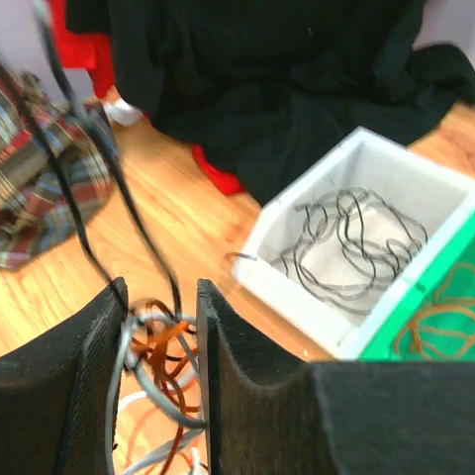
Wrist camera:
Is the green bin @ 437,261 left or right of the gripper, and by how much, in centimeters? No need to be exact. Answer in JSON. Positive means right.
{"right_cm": 19}
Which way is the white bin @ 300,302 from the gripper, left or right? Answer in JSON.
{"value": "right"}
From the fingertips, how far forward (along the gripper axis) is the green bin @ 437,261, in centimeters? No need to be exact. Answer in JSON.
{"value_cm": 10}
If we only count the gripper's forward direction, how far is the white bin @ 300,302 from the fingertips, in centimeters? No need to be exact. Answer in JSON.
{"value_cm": 9}
